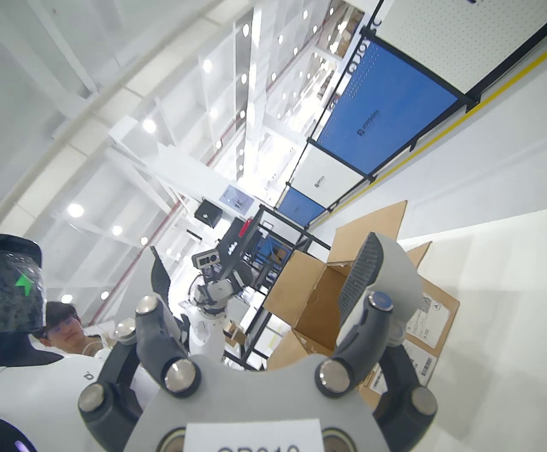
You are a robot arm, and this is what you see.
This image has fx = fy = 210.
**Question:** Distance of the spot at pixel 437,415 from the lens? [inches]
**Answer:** 11 inches

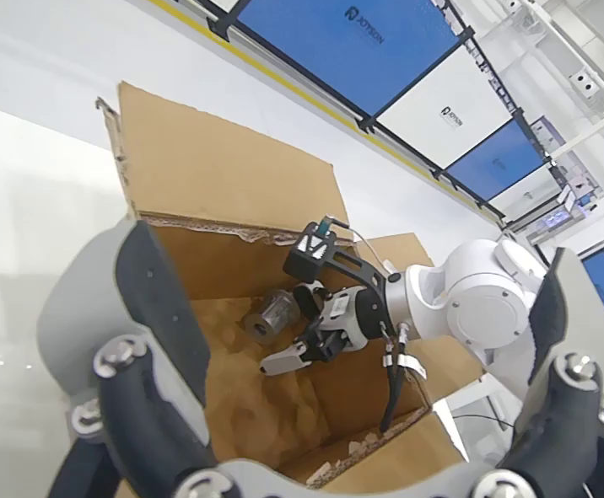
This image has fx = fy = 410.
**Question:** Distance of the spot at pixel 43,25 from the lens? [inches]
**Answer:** 58 inches

